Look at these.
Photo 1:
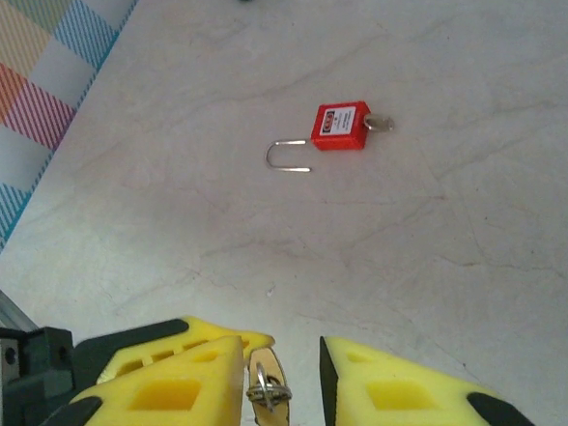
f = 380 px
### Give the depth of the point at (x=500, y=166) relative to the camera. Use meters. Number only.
0.277

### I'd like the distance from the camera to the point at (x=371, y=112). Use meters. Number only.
0.350

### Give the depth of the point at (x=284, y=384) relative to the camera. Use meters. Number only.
0.134

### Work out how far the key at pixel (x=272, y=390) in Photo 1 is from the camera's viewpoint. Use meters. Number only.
0.130

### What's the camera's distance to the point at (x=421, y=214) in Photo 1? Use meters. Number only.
0.293

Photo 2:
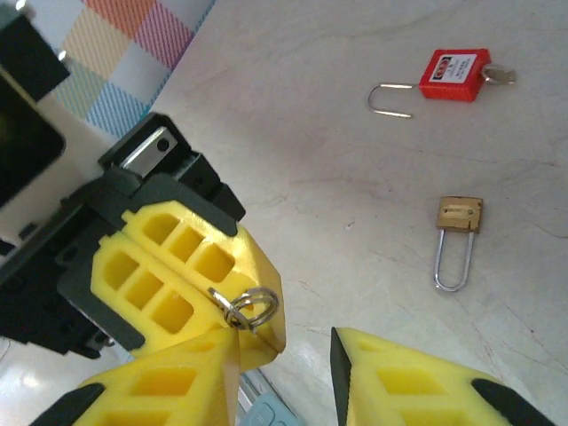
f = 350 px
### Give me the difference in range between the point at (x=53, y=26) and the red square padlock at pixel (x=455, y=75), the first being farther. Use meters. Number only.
0.275

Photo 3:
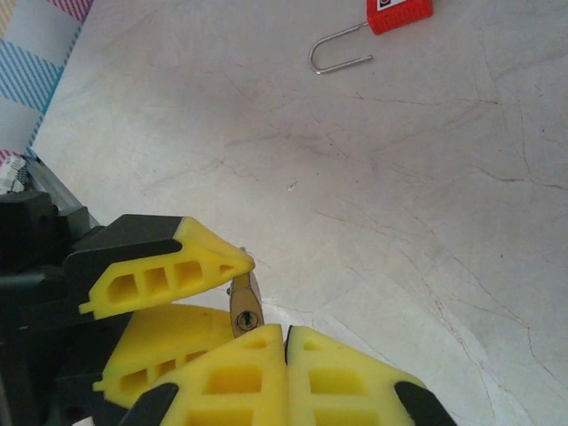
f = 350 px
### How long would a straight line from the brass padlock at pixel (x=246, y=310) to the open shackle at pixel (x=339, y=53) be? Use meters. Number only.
0.249

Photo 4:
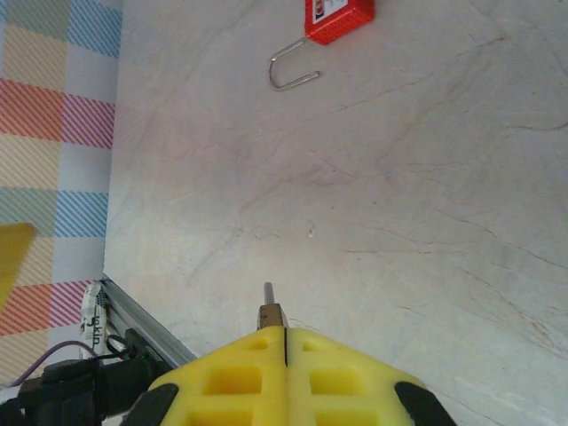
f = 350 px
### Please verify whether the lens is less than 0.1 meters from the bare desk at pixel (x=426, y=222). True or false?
False

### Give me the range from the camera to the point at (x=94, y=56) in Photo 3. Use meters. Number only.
0.533

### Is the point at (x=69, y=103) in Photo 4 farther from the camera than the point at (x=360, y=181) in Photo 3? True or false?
True

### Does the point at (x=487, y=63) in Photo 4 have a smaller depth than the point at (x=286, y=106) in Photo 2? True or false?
True

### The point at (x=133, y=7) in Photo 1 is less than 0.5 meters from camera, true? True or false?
False

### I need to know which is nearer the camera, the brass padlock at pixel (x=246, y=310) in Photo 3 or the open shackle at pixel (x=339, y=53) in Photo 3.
brass padlock

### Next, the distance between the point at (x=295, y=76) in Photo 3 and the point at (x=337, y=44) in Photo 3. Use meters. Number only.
0.046

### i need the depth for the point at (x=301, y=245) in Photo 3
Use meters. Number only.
0.289

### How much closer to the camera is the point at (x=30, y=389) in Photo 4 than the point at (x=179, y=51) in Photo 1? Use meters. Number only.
0.212

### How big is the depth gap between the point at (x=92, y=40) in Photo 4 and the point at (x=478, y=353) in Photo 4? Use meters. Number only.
0.463

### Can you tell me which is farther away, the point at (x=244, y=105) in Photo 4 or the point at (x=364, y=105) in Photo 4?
point at (x=244, y=105) in Photo 4

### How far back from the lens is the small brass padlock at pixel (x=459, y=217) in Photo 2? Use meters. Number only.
0.261

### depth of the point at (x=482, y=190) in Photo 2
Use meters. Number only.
0.270

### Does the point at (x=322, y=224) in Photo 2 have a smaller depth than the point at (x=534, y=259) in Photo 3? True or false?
False

